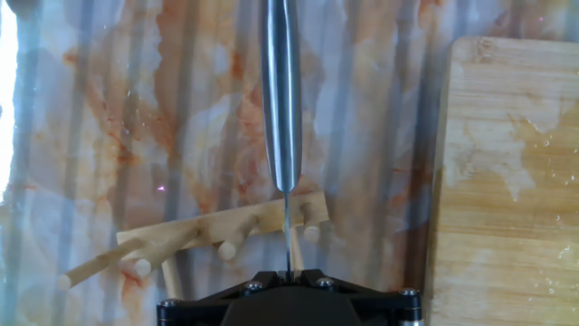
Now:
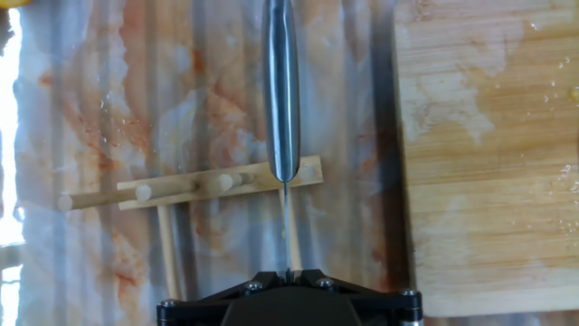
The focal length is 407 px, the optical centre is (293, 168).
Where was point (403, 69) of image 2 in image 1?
[452, 110]
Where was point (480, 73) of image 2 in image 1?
[531, 127]
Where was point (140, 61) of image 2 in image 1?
[176, 54]
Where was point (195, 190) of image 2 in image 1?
[215, 198]
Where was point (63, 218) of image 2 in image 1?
[73, 206]
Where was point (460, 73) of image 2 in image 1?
[511, 124]
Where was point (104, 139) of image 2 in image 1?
[126, 131]
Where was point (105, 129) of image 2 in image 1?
[129, 120]
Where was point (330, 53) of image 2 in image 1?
[377, 78]
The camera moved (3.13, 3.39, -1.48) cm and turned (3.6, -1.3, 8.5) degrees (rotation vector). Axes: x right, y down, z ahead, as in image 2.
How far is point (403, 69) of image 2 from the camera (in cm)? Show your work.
Match in image 1: (452, 110)
Lens distortion: small
Without the rotation = (452, 110) rotated by (-3.6, 1.3, -8.5) degrees = (453, 112)
Disparity in x = 453 - 403 = 50 px
Pixels from centre = 453 - 293 = 160 px
Depth = (focal length * move right - pixels from centre * move ahead) / disparity = (407 * 3.13 - 160 * (-1.48)) / 50 = (1273.91 - (-236.8)) / 50 = 1510.71 / 50 = 30.2 cm
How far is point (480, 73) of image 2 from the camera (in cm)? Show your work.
Match in image 1: (531, 127)
Lens distortion: small
Without the rotation = (531, 127) rotated by (-3.6, 1.3, -8.5) degrees = (535, 117)
Disparity in x = 535 - 480 = 55 px
Pixels from centre = 535 - 293 = 242 px
Depth = (focal length * move right - pixels from centre * move ahead) / disparity = (407 * 3.13 - 242 * (-1.48)) / 55 = (1273.91 - (-358.16)) / 55 = 1632.07 / 55 = 29.7 cm
